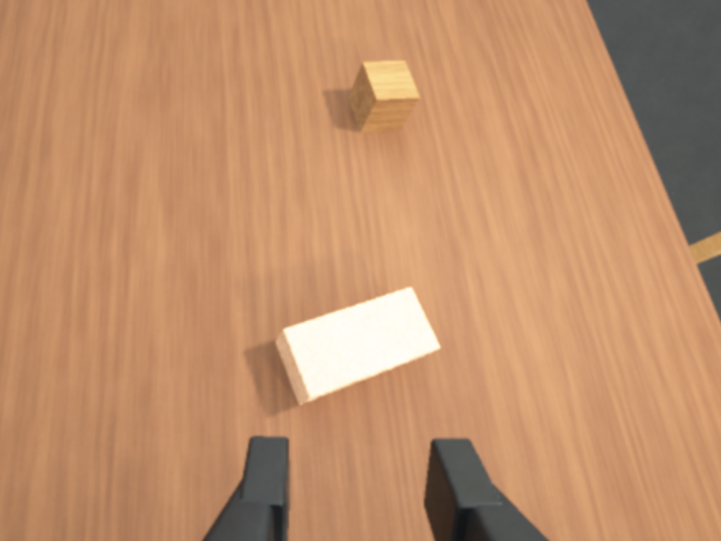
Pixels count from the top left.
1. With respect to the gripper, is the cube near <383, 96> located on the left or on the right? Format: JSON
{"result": "right"}
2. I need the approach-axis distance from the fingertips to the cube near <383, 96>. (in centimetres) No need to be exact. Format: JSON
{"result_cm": 29}
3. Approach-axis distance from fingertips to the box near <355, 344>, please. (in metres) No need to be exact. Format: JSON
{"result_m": 0.17}
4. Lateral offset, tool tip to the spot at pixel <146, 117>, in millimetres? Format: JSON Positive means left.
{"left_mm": 124}
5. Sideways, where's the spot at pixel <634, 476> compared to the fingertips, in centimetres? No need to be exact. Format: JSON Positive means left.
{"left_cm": -21}
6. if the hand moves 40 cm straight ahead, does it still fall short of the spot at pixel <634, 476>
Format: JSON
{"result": false}
